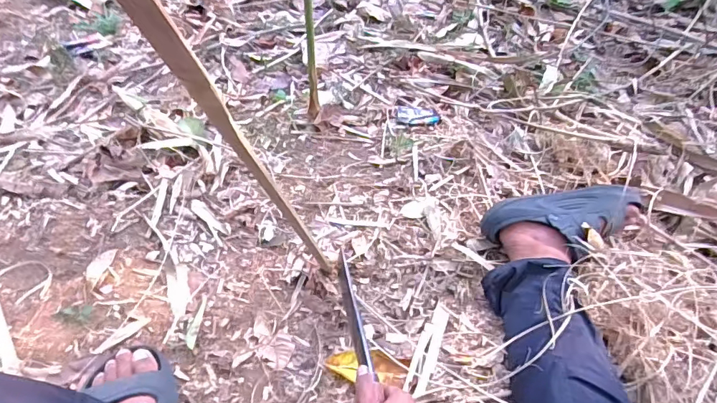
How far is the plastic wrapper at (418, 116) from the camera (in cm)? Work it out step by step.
Opposite edges: (395, 114), (440, 118)
Actual size ≈ 10.5 cm
Size in the image = √((440 - 395)² + (118 - 114)²) = 45 px
Focal length ≈ 460 px
Distance from the camera = focal length × actual size / size in the image = 460 × 10.5 / 45 = 107.3 cm
